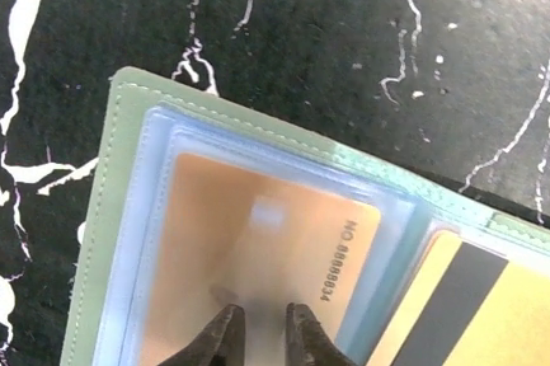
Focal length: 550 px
1. In this wrist-camera shot, is the yellow card at (540, 329) to the right or the left of the orange card at (259, 234)?
Right.
2. Which way must the holder at (92, 285) move to reach the yellow card at (540, 329), left or right?
Right.
3. To reach the orange card at (259, 234), which vertical direction in the picture must the yellow card at (540, 329) travel?
Up.
